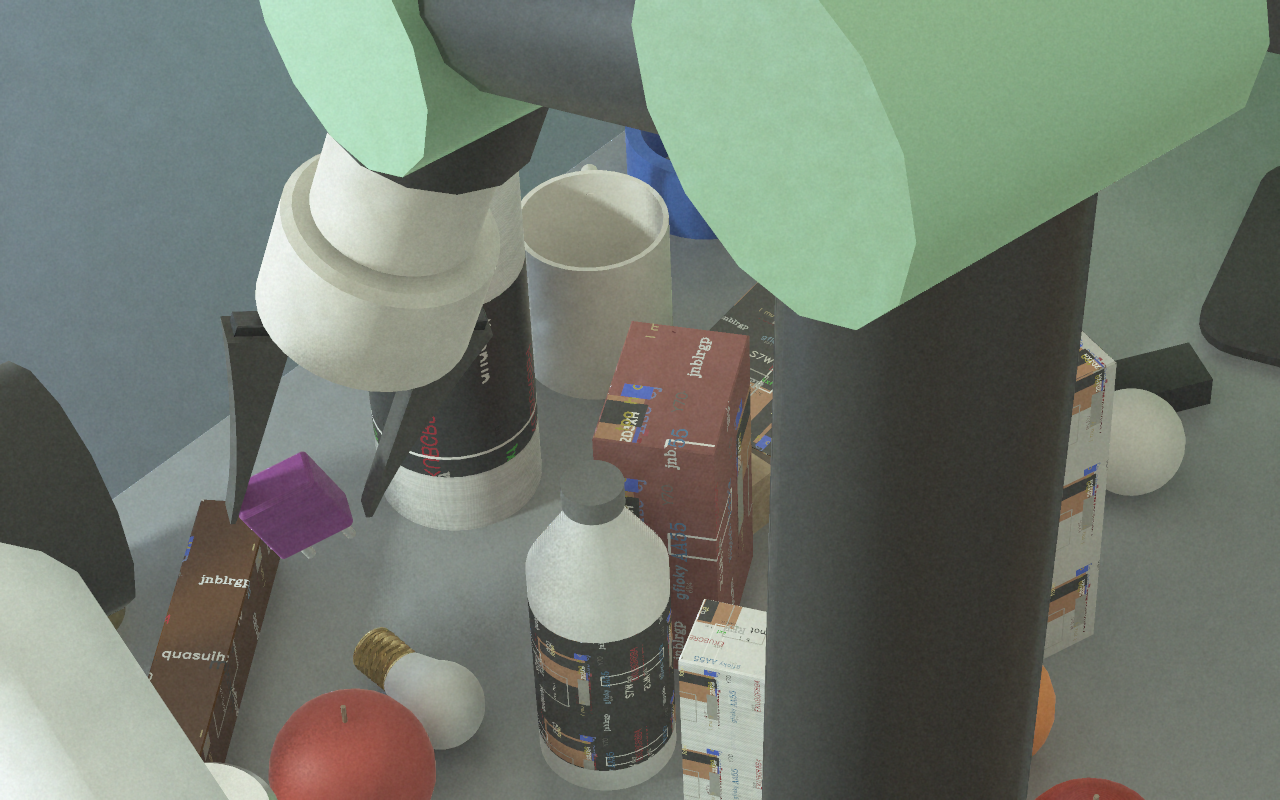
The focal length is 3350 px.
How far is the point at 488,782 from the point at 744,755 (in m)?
0.177

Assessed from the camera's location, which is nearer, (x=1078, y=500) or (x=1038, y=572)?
(x=1038, y=572)

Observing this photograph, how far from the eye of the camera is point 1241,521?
69.58 inches

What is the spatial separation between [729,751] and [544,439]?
0.343 meters

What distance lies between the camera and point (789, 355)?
88.1cm

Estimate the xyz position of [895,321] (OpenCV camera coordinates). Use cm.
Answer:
(6.4, -2.0, 84.0)

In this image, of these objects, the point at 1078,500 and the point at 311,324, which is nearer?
the point at 311,324

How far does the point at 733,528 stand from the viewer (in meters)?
1.682

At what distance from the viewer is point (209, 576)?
5.594 feet

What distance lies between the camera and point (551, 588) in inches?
61.72

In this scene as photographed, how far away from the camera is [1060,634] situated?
1696mm

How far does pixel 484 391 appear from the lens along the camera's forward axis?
1.720m

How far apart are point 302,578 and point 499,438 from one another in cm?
12.9

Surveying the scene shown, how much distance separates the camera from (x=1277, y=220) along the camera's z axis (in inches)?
75.85

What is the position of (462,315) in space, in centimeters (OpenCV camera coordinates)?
(-6.6, -3.1, 123.7)

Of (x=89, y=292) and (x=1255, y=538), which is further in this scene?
(x=89, y=292)

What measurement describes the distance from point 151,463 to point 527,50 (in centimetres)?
132.8
